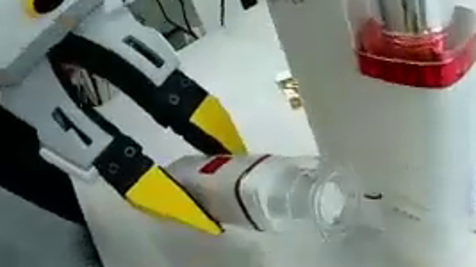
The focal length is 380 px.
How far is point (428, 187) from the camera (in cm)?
13.2
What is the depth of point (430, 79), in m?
0.10
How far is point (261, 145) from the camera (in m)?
0.31
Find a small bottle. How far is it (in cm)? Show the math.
Pixel: (257, 193)
Opposite edges: (260, 230), (264, 156)
Apparent size = √((264 - 260)² + (230 - 156)²) = 74 px
Physical size ≈ 3.1 cm
Distance = focal length × physical size / apparent size = 380 × 3.1 / 74 = 15.9 cm
